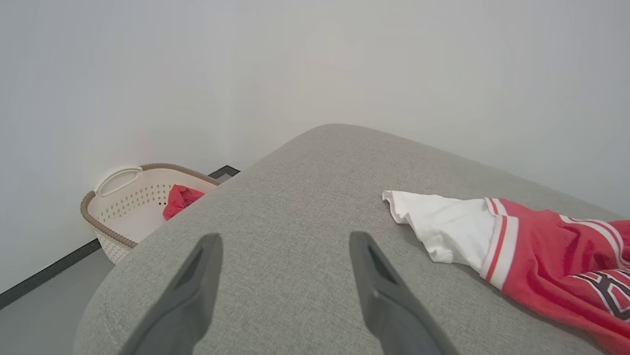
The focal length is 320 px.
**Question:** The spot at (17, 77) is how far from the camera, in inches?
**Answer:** 16.5 inches

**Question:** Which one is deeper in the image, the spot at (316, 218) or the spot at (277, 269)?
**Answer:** The spot at (316, 218)

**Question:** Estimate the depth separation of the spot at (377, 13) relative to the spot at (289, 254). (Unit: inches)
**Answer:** 14.0 inches

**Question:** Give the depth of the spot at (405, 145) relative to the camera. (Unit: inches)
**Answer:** 20.0 inches

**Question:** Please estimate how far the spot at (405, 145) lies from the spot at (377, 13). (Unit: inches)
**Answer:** 11.6 inches

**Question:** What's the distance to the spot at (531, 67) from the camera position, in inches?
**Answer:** 22.5 inches

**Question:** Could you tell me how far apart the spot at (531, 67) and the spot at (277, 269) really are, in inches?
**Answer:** 22.3 inches

